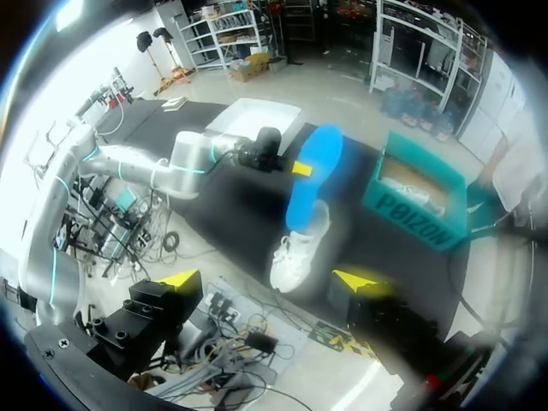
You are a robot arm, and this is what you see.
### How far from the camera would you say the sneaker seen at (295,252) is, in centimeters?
~45.6 centimeters.

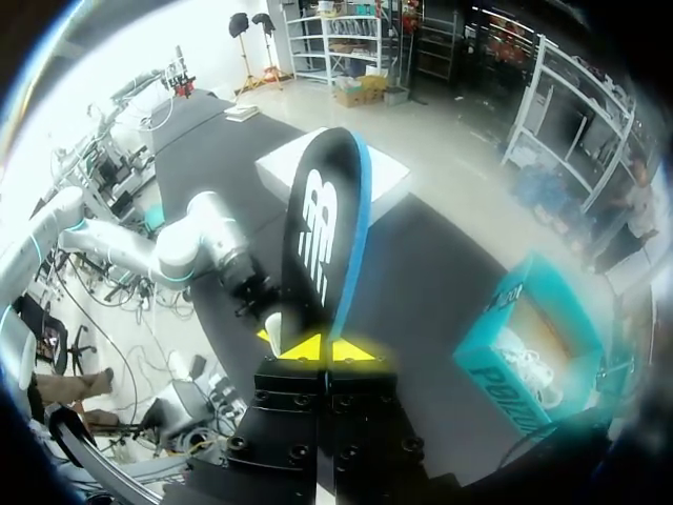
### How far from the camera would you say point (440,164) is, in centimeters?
~189.7 centimeters.

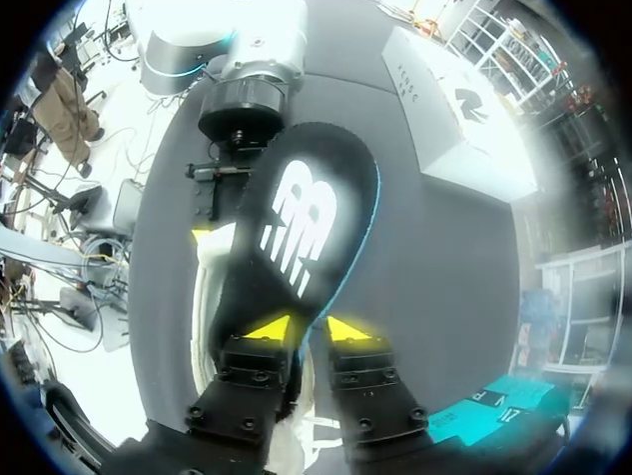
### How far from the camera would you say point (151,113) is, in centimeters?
~100.6 centimeters.

